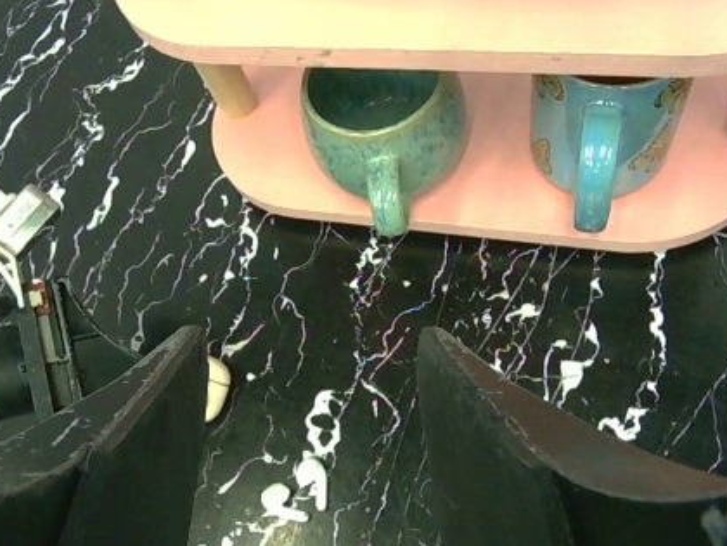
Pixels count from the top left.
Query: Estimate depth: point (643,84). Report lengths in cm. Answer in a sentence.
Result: Point (643,84) appears at a camera distance of 34.0 cm.
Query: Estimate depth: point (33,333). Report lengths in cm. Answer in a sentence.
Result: Point (33,333) appears at a camera distance of 37.7 cm.
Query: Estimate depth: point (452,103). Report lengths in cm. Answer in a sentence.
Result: Point (452,103) appears at a camera distance of 41.4 cm.
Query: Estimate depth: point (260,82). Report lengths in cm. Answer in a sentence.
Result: Point (260,82) appears at a camera distance of 54.2 cm.
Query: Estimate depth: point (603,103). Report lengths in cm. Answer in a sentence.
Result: Point (603,103) appears at a camera distance of 35.0 cm.
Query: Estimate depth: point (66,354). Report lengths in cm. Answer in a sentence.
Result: Point (66,354) appears at a camera distance of 38.7 cm.
